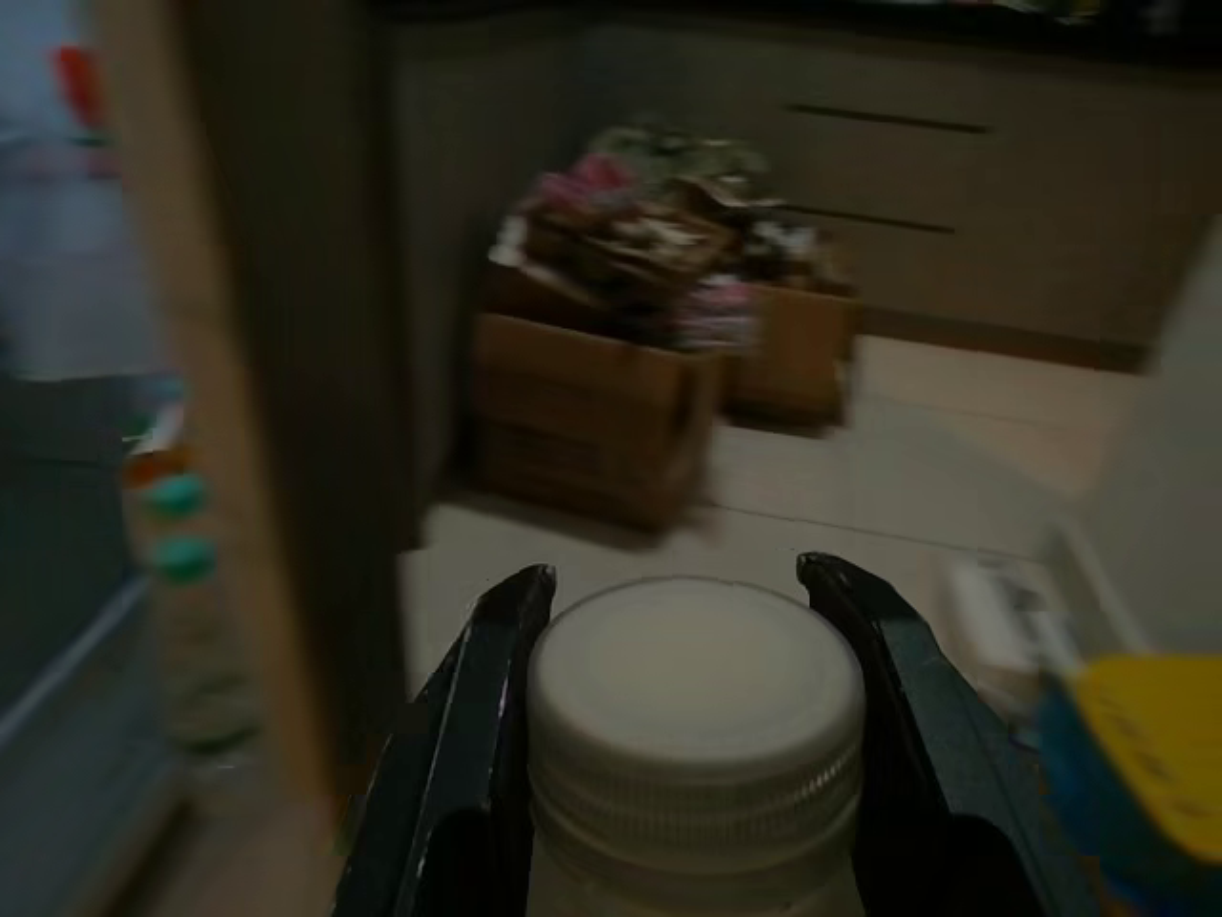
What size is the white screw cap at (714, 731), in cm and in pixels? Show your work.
Real size: about 3.1 cm
Edges: (531, 731), (860, 731)
Apparent size = 860 - 531 = 329 px
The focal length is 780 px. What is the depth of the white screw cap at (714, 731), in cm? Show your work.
Depth = focal length * real size / apparent size = 780 * 3.1 / 329 = 7.3 cm
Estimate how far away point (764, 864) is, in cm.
6.9
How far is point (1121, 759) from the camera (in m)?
0.744
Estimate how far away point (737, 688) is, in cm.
7.5
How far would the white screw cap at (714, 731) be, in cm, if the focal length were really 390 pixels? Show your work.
Depth = focal length * real size / apparent size = 390 * 3.1 / 329 = 3.7 cm
